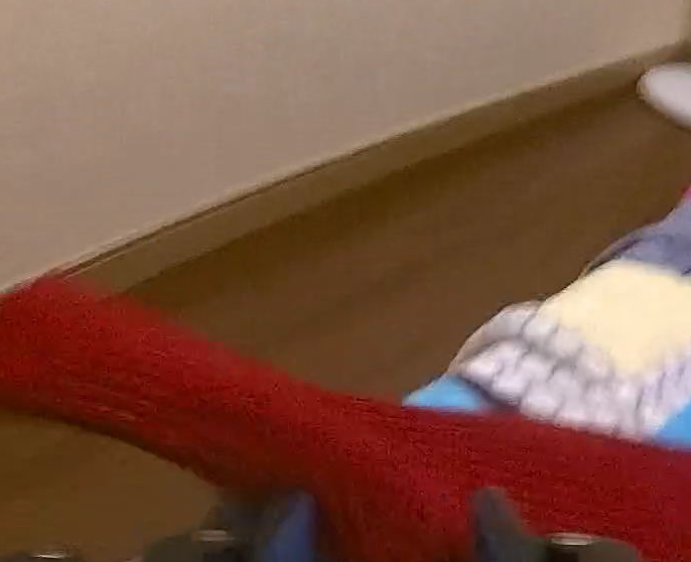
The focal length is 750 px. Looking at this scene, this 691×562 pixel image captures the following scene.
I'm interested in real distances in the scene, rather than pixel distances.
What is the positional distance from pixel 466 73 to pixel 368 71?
0.833 feet

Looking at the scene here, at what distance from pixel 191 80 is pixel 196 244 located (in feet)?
0.875

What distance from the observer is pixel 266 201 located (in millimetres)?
1234

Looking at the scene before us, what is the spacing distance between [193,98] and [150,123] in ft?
0.248

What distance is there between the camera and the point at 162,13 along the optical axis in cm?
97.0

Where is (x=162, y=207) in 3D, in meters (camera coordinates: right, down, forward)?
(-0.282, -0.114, 1.131)

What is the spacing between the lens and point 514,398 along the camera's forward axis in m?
0.266

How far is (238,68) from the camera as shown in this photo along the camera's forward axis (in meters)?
1.091

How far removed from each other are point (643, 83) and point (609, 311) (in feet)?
5.403

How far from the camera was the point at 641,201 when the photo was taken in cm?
135.6

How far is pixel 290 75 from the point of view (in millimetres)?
1159

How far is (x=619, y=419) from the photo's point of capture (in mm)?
255

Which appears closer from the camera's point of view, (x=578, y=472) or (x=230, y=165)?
(x=578, y=472)

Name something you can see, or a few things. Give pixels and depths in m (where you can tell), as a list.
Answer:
- red sleeve (237, 389)
- wooden floor (315, 252): 1.208 m

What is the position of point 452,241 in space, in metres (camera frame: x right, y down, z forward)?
(0.177, -0.067, 1.238)

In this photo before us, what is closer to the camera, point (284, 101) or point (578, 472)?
point (578, 472)

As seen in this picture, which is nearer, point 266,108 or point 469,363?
point 469,363

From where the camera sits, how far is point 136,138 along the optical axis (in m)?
1.041
